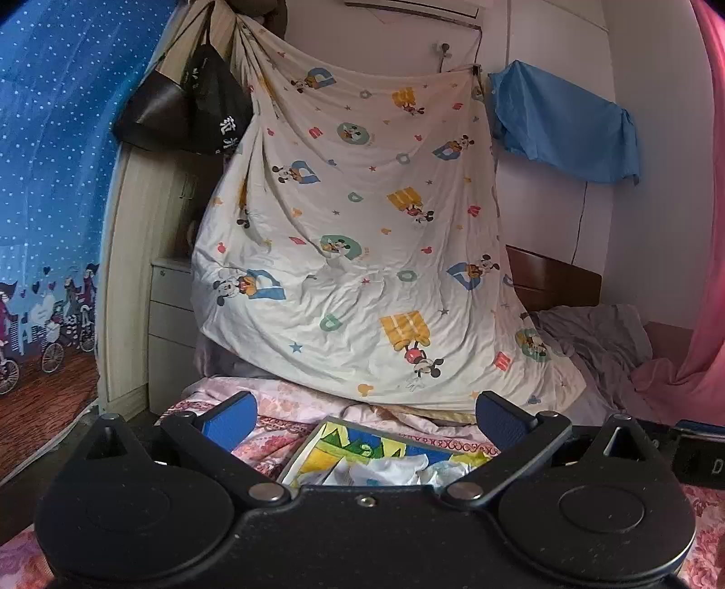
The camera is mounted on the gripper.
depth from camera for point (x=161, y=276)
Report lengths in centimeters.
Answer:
107.3
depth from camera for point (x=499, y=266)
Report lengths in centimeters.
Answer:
98.5
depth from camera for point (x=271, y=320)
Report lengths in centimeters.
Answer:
74.4
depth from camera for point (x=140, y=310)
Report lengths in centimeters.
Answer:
105.1
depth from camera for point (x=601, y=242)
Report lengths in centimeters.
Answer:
141.4
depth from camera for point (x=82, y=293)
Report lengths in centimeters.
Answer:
72.6
